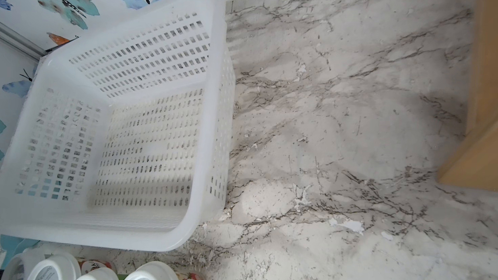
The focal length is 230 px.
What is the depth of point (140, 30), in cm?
29.6
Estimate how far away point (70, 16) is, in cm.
54.6
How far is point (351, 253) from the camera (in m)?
0.220
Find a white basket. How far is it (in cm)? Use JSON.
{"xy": [114, 168], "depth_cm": 38.3}
